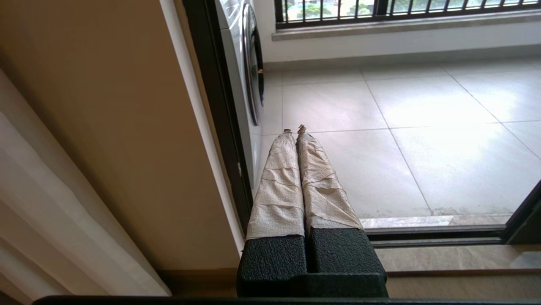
<question>From the viewpoint of this shot, is pixel (394, 13) under 1.2 metres away? Answer yes or no.</question>
<answer>No</answer>
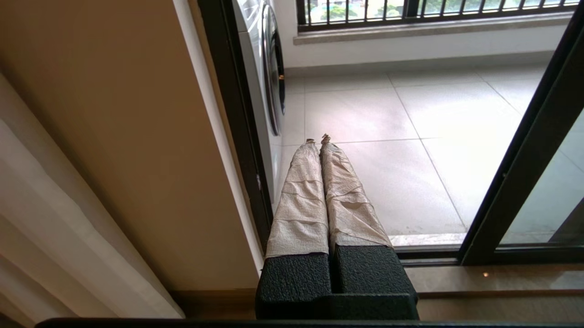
<question>From the viewpoint of this shot, is pixel (300, 56) under 3 metres away? Answer yes or no.</question>
<answer>Yes</answer>
